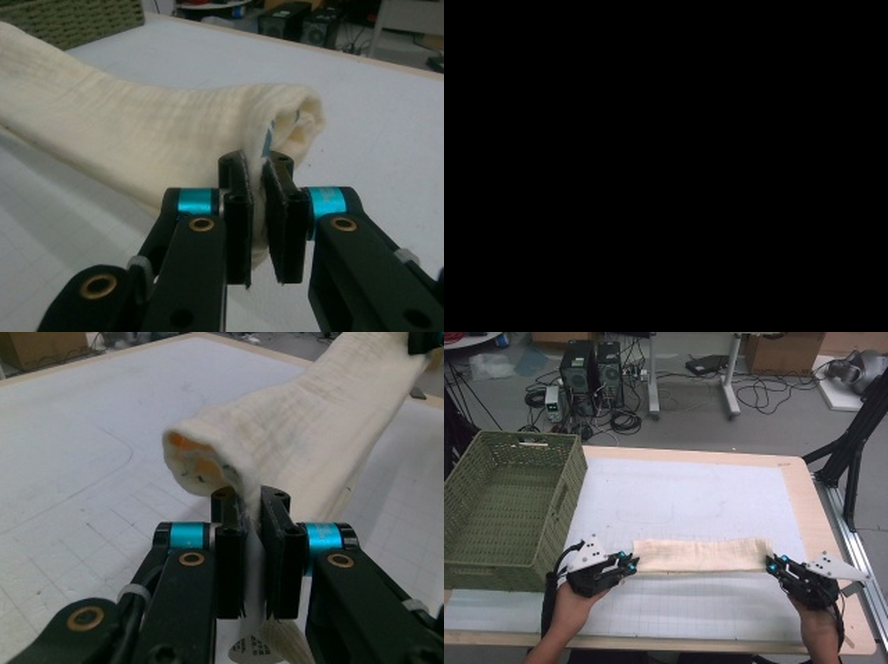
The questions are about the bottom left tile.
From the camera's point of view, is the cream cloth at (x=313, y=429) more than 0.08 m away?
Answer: Yes.
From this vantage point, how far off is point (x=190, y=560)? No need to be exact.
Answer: About 0.07 m.
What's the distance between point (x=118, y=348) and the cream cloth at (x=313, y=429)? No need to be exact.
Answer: About 2.52 m.
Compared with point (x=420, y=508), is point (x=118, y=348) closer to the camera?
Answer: No.
